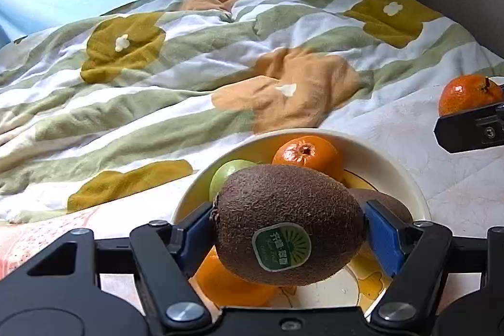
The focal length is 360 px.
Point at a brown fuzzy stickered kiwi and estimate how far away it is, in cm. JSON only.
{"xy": [290, 229], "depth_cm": 11.9}
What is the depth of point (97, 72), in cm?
79.4
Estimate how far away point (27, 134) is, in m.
0.654
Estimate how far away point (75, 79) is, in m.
0.796
